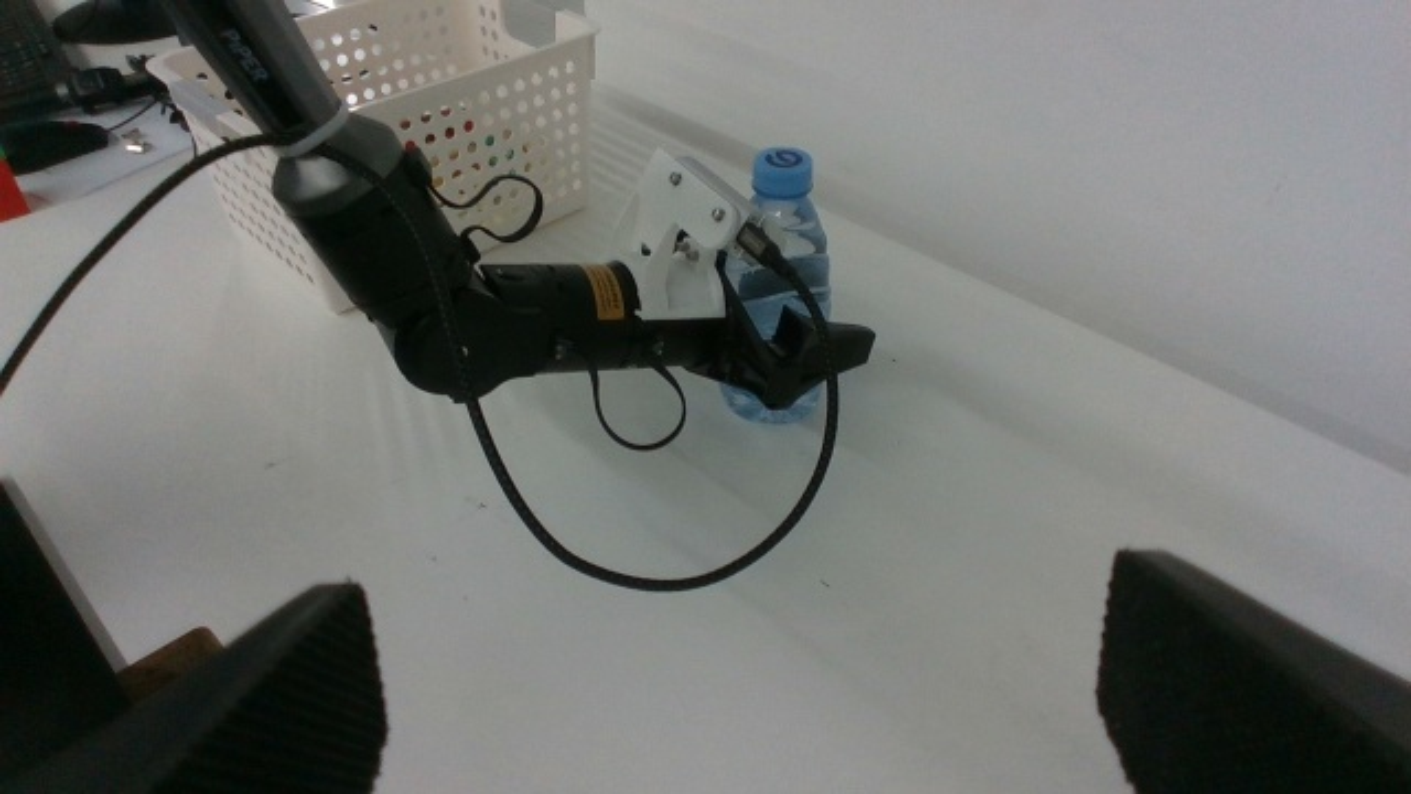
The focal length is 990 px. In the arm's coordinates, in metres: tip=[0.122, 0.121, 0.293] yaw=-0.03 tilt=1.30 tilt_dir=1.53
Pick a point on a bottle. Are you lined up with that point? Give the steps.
Bottle: at (785, 239)
Spot straight below the gripper: below the picture
Error right in the picture ≈ 0.039 m
Error up in the picture ≈ 0.405 m
Picture right, in the arm's axes = (cos(yaw), sin(yaw)) = (cos(-0.03), sin(-0.03)) = (1.000, -0.030)
Picture up, in the arm's axes = (-sin(yaw), cos(yaw)) = (0.030, 1.000)
Move = error right × picture right + error up × picture up = 0.039 × (1.000, -0.030) + 0.405 × (0.030, 1.000) = (0.051, 0.404) m
Goal = tip + move = (0.122, 0.121) + (0.051, 0.404) = (0.173, 0.525) m
Distance to move = √(0.051² + 0.404²) = 0.407 m
Lined up (within 0.02 m)? 0.407 ≥ 0.02, so no
